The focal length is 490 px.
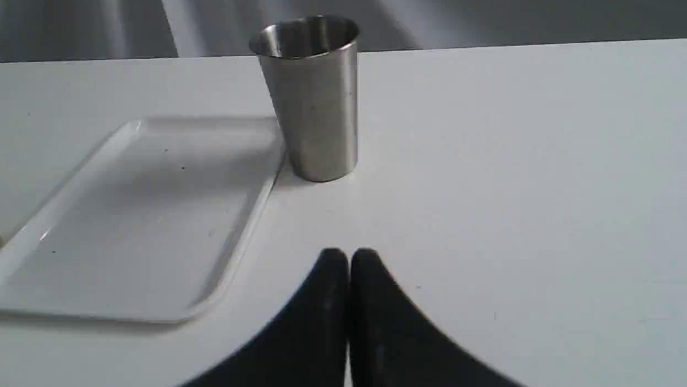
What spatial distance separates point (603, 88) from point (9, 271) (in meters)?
0.586

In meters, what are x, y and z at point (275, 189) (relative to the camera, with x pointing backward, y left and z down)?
(-0.434, 0.060, -0.003)

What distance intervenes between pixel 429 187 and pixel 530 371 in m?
0.176

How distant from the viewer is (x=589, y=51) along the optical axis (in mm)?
618

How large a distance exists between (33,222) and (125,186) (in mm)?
79

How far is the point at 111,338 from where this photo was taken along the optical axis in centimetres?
31.9

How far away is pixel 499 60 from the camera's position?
2.015 ft

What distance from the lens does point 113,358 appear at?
307mm

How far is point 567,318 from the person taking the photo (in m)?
0.305

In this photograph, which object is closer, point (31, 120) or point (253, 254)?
point (253, 254)

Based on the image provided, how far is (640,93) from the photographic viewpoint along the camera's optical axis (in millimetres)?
522

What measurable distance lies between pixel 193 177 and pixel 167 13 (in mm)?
630

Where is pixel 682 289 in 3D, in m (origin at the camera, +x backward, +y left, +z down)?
(-0.316, -0.216, 0.061)

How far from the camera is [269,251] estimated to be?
37.0 centimetres

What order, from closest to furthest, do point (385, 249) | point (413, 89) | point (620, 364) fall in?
point (620, 364) < point (385, 249) < point (413, 89)

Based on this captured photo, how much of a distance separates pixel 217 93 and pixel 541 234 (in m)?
0.412

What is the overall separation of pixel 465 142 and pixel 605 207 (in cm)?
13.6

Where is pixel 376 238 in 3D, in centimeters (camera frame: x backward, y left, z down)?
(-37.3, -2.5, 3.4)

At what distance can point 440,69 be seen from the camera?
0.609 meters

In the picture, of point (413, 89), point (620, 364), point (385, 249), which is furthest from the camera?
point (413, 89)

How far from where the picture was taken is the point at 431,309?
317 mm

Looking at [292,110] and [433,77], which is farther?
[433,77]

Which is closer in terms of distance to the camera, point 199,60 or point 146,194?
point 146,194
